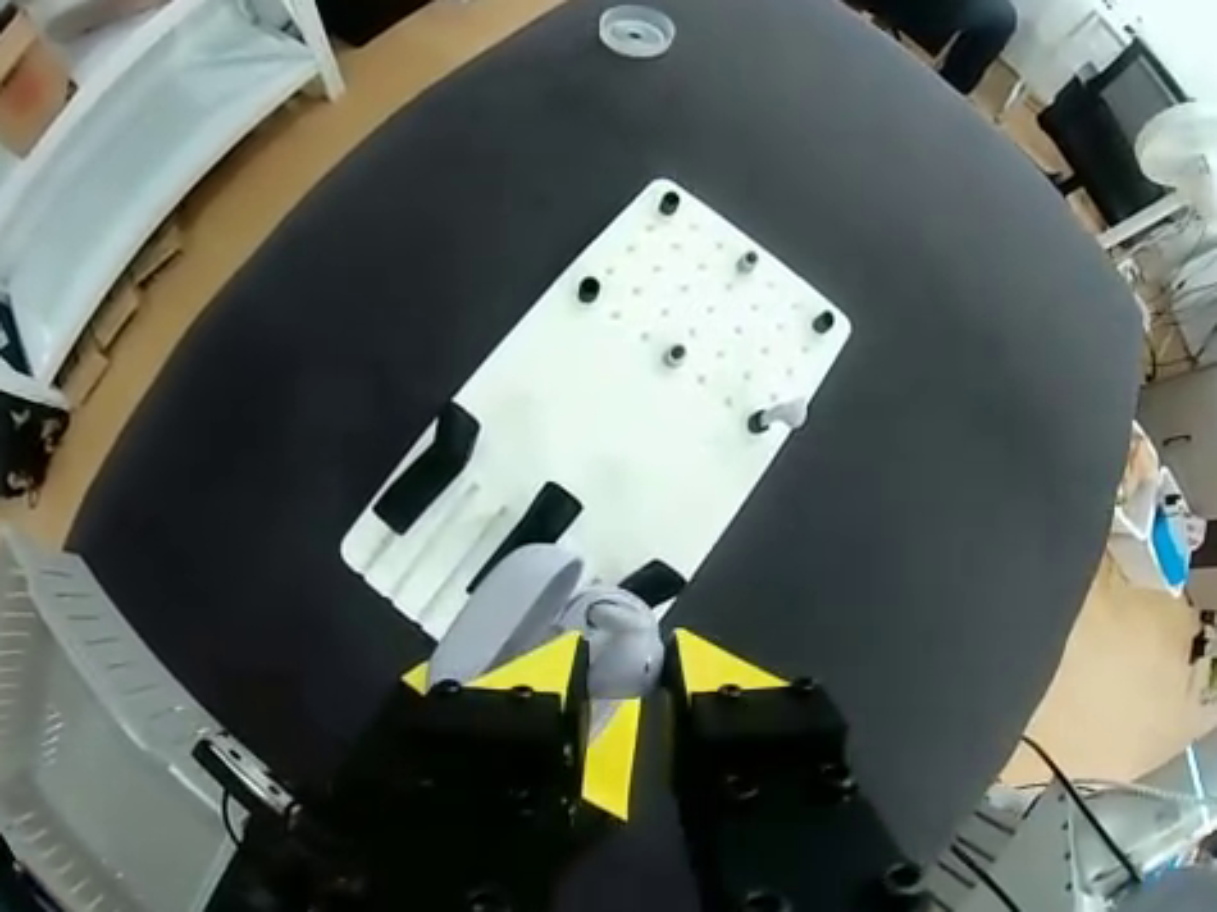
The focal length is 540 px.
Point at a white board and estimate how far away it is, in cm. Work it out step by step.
Position in the image: (582, 403)
Edges: (492, 352), (717, 542)
Apparent span = sqrt((717 - 492)^2 + (542 - 352)^2) = 294 px
Actual span: about 16.0 cm
Depth = focal length * actual span / apparent span = 540 * 16.0 / 294 = 29.4 cm
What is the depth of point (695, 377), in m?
0.302
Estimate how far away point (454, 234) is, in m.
0.297
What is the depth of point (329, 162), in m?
1.029
